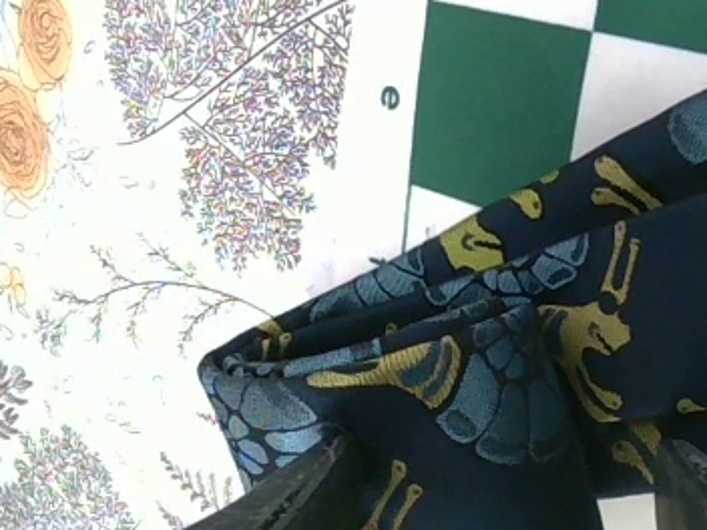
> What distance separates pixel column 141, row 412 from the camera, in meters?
0.282 m from the camera.
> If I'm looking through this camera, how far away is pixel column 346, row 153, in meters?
Around 0.196 m.
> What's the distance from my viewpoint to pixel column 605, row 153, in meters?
Maybe 0.142 m.
